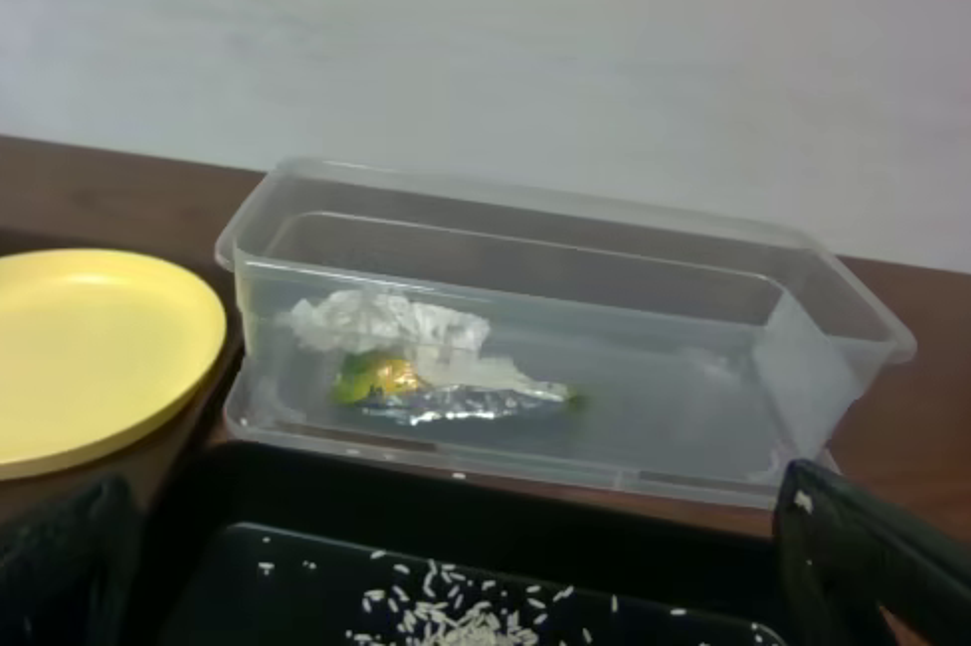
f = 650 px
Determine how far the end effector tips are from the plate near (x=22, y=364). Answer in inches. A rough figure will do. 13 inches in a straight line.
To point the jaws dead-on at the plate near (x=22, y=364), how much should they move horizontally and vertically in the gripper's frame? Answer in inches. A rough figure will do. The gripper should go 9 inches left and 4 inches down.
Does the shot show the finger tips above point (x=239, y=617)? Yes.
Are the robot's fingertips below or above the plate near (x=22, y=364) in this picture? The robot's fingertips appear below the plate near (x=22, y=364) in the picture.
